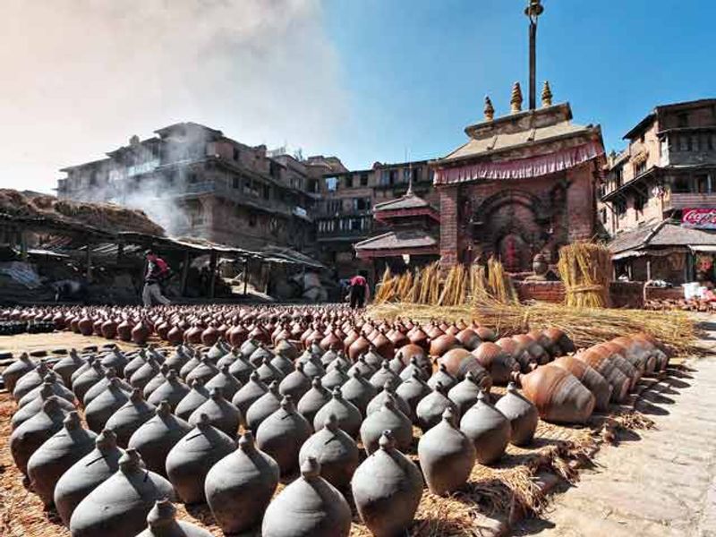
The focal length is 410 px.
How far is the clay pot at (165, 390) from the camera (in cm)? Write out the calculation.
Edges: (174, 371), (149, 403)
True span ≈ 29.2 cm
Apparent span = √((174 − 149)² + (403 − 371)²) = 41 px
Distance = focal length × true span / apparent span = 410 × 29.2 / 41 = 292.0 cm
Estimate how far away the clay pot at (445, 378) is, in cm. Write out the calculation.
Edges: (438, 365), (458, 383)
True span ≈ 20.4 cm
Apparent span = √((458 − 438)² + (383 − 365)²) = 27 px
Distance = focal length × true span / apparent span = 410 × 20.4 / 27 = 309.8 cm
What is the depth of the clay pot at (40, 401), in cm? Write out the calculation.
Edges: (11, 425), (75, 405)
True span ≈ 41.0 cm
Apparent span = √((75 − 11)² + (425 − 405)²) = 67 px
Distance = focal length × true span / apparent span = 410 × 41.0 / 67 = 250.9 cm
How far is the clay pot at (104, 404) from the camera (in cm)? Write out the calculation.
Edges: (123, 384), (87, 425)
True span ≈ 35.4 cm
Apparent span = √((123 − 87)² + (425 − 384)²) = 55 px
Distance = focal length × true span / apparent span = 410 × 35.4 / 55 = 263.9 cm
